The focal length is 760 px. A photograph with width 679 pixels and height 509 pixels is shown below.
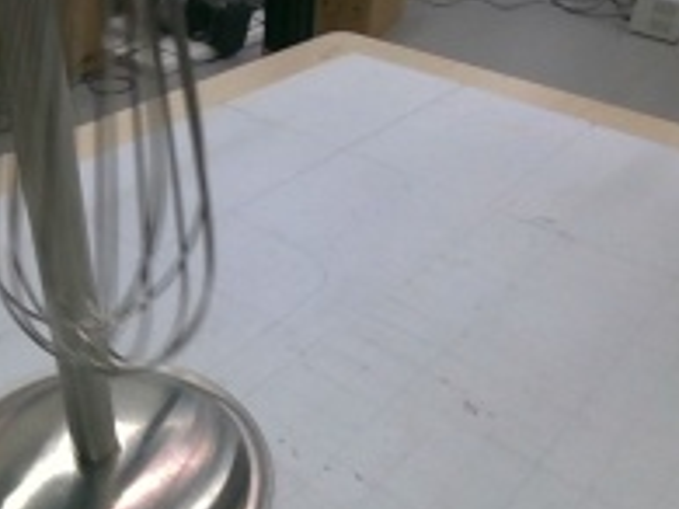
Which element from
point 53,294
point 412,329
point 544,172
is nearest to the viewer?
point 53,294

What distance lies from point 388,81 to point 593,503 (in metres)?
0.494

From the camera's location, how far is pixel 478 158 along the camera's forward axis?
61.4cm

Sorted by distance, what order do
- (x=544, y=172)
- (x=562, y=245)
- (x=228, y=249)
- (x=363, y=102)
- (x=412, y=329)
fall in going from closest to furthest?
1. (x=412, y=329)
2. (x=228, y=249)
3. (x=562, y=245)
4. (x=544, y=172)
5. (x=363, y=102)

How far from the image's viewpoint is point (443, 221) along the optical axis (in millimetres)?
528

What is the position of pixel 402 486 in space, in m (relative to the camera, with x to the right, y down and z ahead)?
(0.026, 0.101, 0.330)

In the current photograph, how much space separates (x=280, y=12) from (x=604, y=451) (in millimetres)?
1339

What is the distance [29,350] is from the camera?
0.375 meters

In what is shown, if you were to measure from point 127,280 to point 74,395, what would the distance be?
0.507ft

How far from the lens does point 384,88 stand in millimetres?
730

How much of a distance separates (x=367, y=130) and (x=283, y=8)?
3.233ft

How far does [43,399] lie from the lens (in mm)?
339

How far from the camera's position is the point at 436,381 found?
0.389 m

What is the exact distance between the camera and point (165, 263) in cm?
44.7

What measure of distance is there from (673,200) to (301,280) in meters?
0.302

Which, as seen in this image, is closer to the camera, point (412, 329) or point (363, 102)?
point (412, 329)

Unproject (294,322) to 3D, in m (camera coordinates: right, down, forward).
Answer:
(-0.026, 0.038, 0.419)

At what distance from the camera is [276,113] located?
0.656 m

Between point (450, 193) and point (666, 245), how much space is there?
145mm

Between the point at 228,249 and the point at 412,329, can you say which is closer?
the point at 412,329

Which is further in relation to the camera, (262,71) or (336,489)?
(262,71)

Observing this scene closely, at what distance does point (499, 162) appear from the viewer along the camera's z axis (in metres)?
0.613

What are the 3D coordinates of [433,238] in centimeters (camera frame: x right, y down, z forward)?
(6.0, -1.0, 50.6)
